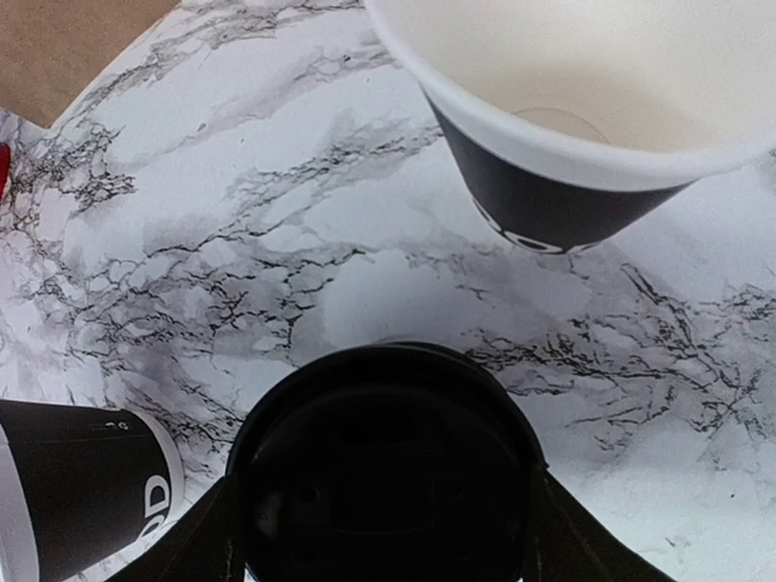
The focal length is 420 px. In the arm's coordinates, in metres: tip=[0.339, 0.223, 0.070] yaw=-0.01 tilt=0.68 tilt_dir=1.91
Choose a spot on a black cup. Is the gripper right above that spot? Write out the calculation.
Black cup: at (90, 475)
Spot straight below the gripper: (382, 499)
Error right in the picture ≈ -0.114 m
Error up in the picture ≈ -0.012 m (as if seen from straight overhead; perspective puts the point's pixel above the landing spot)
Picture right, in the arm's axes = (cos(yaw), sin(yaw)) = (cos(-0.01), sin(-0.01)) = (1.000, -0.010)
Picture up, in the arm's axes = (-sin(yaw), cos(yaw)) = (0.010, 1.000)
Move = error right · picture right + error up · picture up = -0.114 · (1.000, -0.010) + (-0.012) · (0.010, 1.000) = (-0.114, -0.011) m
New position = tip + move = (0.339, 0.223) + (-0.114, -0.011) = (0.225, 0.212) m
Length of the move = √((-0.114)² + (-0.011)²) = 0.115 m
Lined up (within 0.02 m)? 0.115 ≥ 0.02, so no
